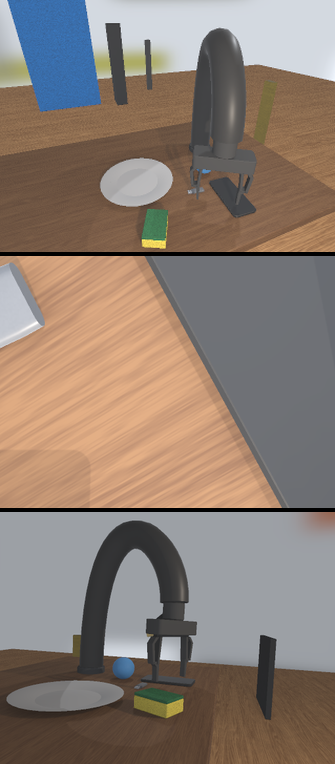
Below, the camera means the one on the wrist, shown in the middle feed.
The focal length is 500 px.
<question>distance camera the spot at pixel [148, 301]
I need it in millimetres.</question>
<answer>Maybe 134 mm.</answer>
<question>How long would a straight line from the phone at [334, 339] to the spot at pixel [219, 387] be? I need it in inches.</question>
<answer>My estimate is 1.2 in.</answer>
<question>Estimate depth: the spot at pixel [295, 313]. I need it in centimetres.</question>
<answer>It's about 12.5 cm away.</answer>
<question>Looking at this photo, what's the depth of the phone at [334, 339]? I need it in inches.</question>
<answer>Close to 5.0 in.</answer>
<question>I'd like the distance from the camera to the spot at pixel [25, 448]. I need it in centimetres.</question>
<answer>I'd say 14.5 cm.</answer>
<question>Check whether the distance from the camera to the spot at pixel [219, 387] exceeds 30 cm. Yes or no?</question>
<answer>no</answer>
